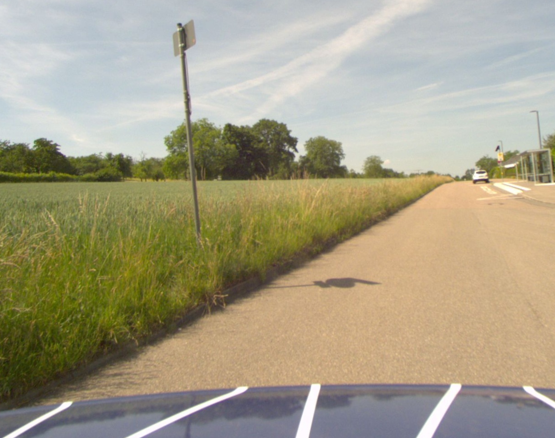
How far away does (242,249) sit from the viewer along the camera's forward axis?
6.10m

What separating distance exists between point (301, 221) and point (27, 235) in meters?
4.79

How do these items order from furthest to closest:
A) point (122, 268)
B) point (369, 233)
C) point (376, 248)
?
1. point (369, 233)
2. point (376, 248)
3. point (122, 268)

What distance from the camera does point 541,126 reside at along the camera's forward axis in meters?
32.6

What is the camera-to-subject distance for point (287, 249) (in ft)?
24.3

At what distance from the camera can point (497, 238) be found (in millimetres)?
10135

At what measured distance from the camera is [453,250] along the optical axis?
8838 millimetres

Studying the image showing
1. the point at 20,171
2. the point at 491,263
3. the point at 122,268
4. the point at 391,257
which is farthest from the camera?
the point at 20,171

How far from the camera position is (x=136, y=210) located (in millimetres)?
8358

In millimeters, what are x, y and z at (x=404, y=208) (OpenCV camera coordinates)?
(6258, -501, 19668)

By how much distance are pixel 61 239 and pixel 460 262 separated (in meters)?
6.47

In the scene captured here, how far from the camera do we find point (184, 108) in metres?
5.46

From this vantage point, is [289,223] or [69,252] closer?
[69,252]

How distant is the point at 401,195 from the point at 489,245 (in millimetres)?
10314

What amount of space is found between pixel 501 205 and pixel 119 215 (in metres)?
17.9

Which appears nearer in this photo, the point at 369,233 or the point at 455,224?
the point at 369,233

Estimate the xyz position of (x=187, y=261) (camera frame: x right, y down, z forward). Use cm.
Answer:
(-110, 53, 550)

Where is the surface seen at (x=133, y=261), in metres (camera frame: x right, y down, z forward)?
(-1.63, 0.47, 5.08)

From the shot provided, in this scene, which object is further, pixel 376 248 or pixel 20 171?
pixel 20 171

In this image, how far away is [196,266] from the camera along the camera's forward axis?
5.47m

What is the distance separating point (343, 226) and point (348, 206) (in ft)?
3.01

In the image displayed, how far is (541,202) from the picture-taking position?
61.2 feet

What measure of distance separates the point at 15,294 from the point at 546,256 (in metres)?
8.41
